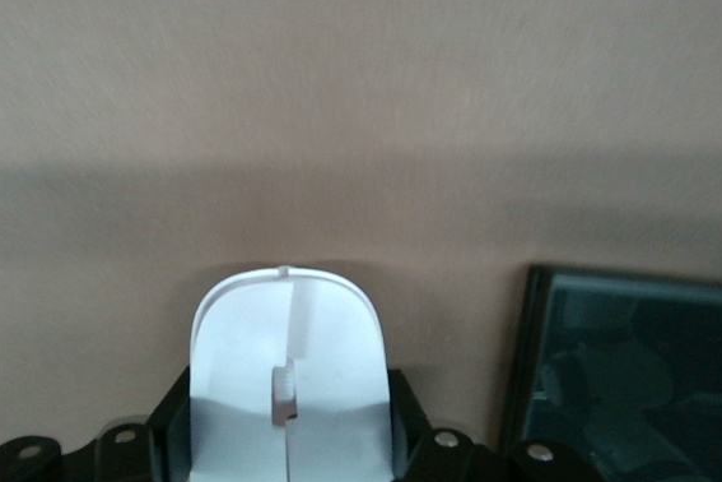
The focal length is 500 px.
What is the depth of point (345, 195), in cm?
15.2
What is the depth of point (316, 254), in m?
0.155
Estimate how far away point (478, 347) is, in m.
0.160
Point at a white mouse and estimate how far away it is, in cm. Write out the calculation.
Location: (289, 393)
Opposite edges: (190, 398), (388, 395)
Size in the image = √((388 - 190)² + (398 - 395)²) = 198 px
Actual size ≈ 5.6 cm
Depth = focal length · actual size / size in the image = 500 · 5.6 / 198 = 14.1 cm
